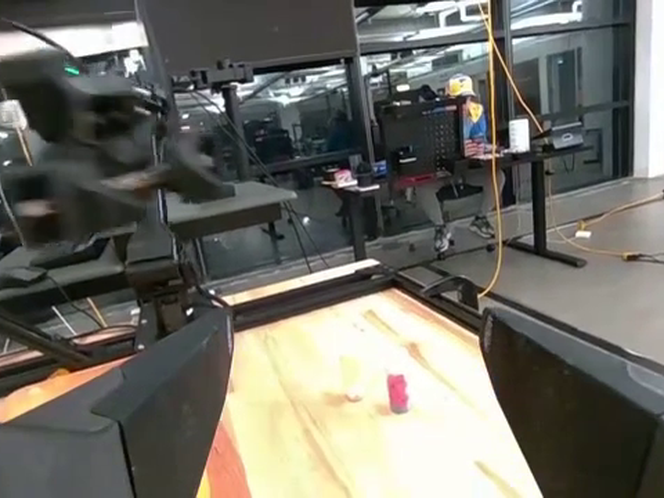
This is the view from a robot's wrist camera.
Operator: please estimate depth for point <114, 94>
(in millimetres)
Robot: 370 mm
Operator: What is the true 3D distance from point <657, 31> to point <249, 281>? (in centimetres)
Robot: 424.6 cm
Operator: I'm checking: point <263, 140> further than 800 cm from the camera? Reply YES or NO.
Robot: NO
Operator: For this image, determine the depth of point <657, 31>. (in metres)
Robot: 4.056 m
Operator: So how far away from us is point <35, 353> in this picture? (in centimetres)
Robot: 68.4 cm
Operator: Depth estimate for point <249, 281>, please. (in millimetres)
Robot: 3452 mm
